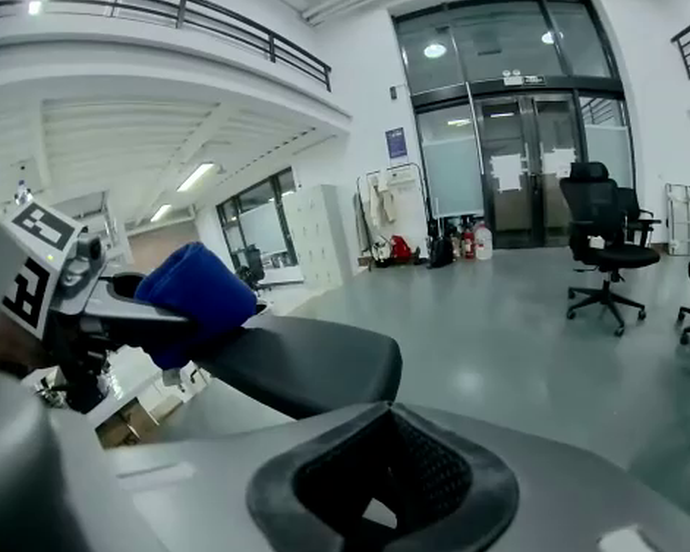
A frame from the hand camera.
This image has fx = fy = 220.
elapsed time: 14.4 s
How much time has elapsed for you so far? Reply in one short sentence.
The elapsed time is 14.4 s.
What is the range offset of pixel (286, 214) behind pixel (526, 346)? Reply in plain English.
The depth gap between pixel (526, 346) and the farther pixel (286, 214) is 3.06m.
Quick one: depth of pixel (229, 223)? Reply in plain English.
In this image, the depth of pixel (229, 223) is roughly 5.96m.
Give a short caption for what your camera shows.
Wide-angle view of an indoor workspace
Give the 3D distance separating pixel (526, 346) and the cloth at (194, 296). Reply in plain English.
The distance separating pixel (526, 346) and the cloth at (194, 296) is roughly 1.48m.
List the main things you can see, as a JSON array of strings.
["office chair", "double doors", "clothes rack", "lockers", "ceiling lights", "railing", "black-and-white markers"]
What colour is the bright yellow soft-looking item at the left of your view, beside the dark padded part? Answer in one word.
Blue
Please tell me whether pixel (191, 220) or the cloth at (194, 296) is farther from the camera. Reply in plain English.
Depth comparison of pixel (191, 220) and the cloth at (194, 296): the farther is pixel (191, 220).
